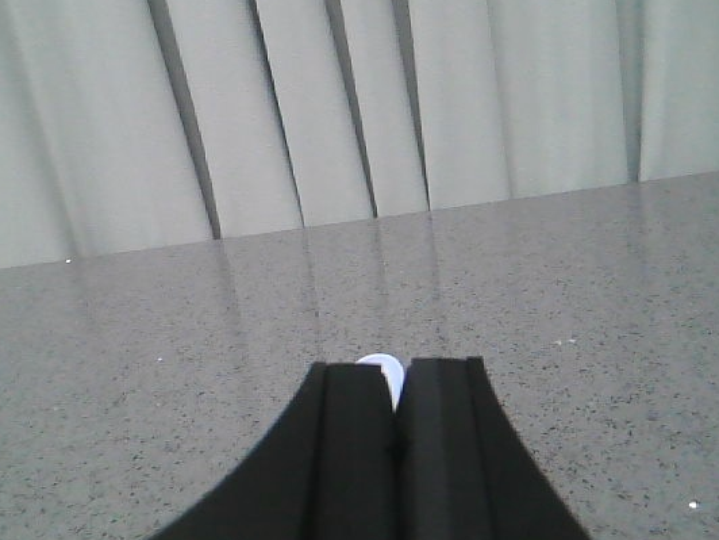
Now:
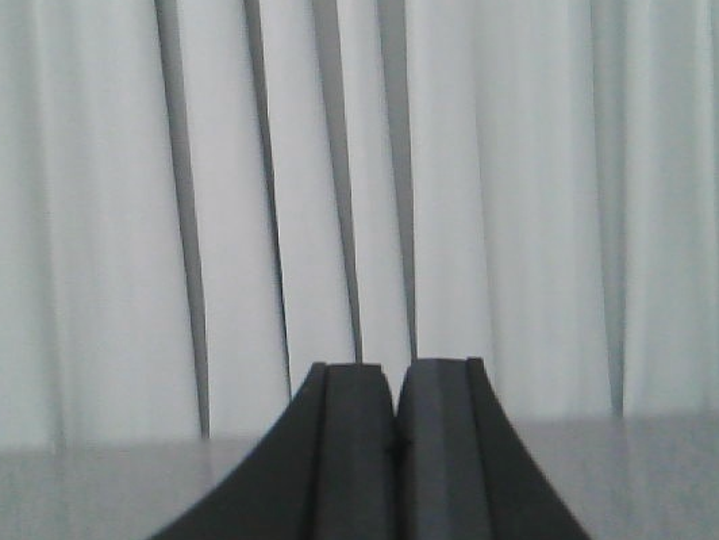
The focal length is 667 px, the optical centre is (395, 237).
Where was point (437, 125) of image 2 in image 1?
out of view
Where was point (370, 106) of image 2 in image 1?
out of view
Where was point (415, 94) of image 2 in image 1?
out of view
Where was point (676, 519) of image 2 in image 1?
[694, 258]
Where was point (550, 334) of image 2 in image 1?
[562, 104]
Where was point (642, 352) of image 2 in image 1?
[660, 112]
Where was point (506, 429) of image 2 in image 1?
on the gripper
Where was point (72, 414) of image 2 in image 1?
[83, 230]
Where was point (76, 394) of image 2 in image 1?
[83, 210]
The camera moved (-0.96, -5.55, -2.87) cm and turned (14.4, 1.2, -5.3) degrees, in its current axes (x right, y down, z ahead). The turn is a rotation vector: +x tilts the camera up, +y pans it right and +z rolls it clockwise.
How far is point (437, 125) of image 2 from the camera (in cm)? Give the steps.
Match in image 1: out of view, so can't triangulate
Estimated depth ≈ 74.6 cm
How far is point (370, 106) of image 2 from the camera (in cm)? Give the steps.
Match in image 1: out of view, so can't triangulate
Estimated depth ≈ 74.1 cm
